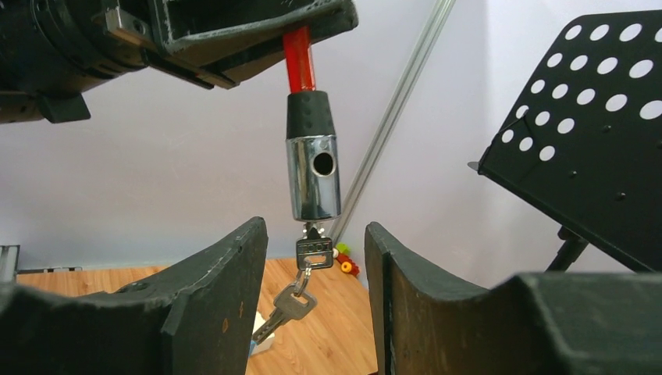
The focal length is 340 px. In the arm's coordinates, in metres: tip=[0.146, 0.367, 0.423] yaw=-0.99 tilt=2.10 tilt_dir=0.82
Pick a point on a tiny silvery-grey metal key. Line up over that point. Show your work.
Tiny silvery-grey metal key: pixel (293, 308)
Going straight down, the gripper lands at: (297, 266)
Error right in the picture ≈ 0.006 m
Error up in the picture ≈ 0.002 m
Picture right, in the arm's axes = (cos(yaw), sin(yaw)) = (cos(-0.99), sin(-0.99)) = (0.549, -0.836)
Picture up, in the arm's axes = (-sin(yaw), cos(yaw)) = (0.836, 0.549)
Move = error right × picture right + error up × picture up = 0.006 × (0.549, -0.836) + 0.002 × (0.836, 0.549) = (0.005, -0.004) m
Target = tip + move = (0.146, 0.367) + (0.005, -0.004) = (0.151, 0.363) m
Length of the move = √(0.005² + (-0.004)²) = 0.006 m
Lined up before the move (within 0.02 m)? 0.006 < 0.02, so yes
